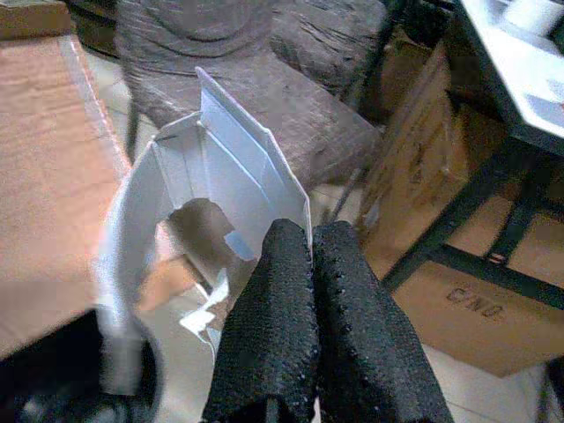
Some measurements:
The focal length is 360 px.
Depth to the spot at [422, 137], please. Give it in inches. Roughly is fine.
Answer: 32 in
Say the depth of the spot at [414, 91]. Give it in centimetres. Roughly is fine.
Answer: 108 cm
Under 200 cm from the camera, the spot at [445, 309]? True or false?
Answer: True
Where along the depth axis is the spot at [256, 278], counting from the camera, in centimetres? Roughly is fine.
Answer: 8 cm
